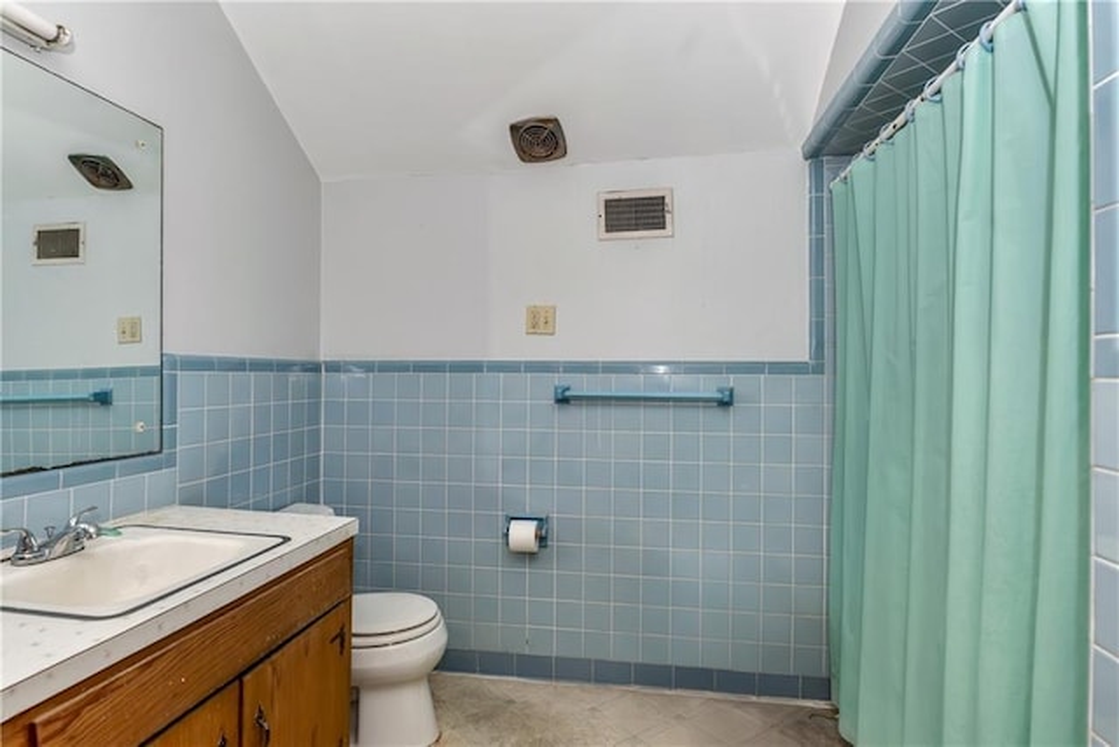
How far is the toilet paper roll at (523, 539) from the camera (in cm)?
214.1
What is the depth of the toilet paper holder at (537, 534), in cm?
222.9
